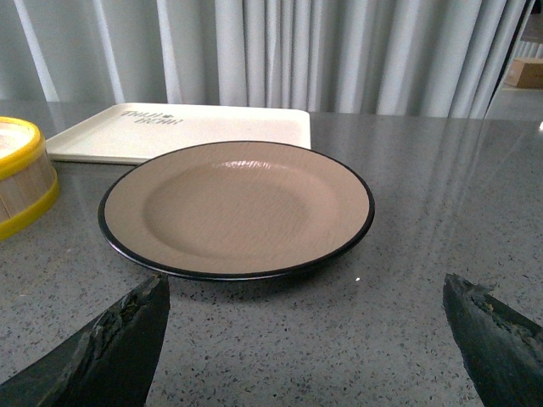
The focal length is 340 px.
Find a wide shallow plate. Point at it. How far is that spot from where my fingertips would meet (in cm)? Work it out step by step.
Where the fingertips would meet: at (298, 283), depth: about 10.0 cm
Wide shallow plate: at (234, 209), depth: about 32.8 cm
Forward = object depth - fingertip depth = 32.8 - 10.0 = 22.8 cm
Right of the fingertips: about -4.4 cm
Down from the fingertips: about -2.0 cm
Distance = sqrt(forward^2 + right^2 + down^2) = sqrt(22.8^2 + (-4.4)^2 + (-2.0)^2) = 23.3 cm
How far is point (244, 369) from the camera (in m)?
0.200
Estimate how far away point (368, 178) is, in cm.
43.5
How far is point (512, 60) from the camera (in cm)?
64.3
